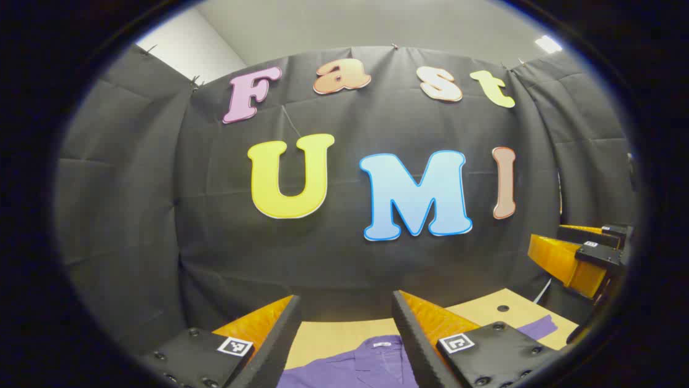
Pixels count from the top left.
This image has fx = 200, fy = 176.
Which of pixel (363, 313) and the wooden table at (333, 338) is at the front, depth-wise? wooden table at (333, 338)
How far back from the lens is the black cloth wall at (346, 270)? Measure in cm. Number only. 89.6
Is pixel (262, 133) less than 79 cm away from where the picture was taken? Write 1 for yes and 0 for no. 0
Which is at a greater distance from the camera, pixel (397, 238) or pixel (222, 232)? pixel (222, 232)
